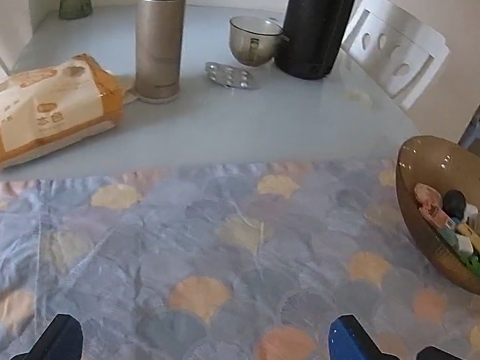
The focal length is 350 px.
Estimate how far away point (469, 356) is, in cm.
28.9
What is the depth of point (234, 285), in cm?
32.8
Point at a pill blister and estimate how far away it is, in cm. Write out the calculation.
Pixel: (226, 75)
Endpoints: (205, 70), (256, 83)
Apparent size = √((256 - 205)² + (83 - 70)²) = 53 px
True size ≈ 9.1 cm
Depth = focal length × true size / apparent size = 350 × 9.1 / 53 = 60.1 cm
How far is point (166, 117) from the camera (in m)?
0.490
